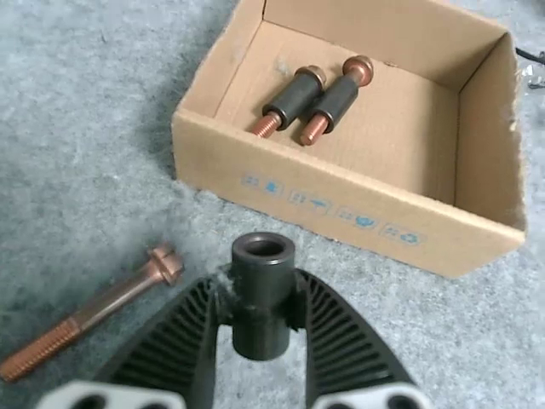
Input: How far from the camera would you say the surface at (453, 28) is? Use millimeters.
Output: 241 millimeters
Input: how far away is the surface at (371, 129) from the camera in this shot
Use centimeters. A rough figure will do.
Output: 24 centimeters
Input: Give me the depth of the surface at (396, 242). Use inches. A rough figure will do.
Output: 7 inches
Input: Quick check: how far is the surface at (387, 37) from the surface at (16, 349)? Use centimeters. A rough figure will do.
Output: 26 centimeters
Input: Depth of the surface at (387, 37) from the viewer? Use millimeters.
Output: 255 millimeters
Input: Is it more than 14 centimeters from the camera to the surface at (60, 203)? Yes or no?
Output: yes
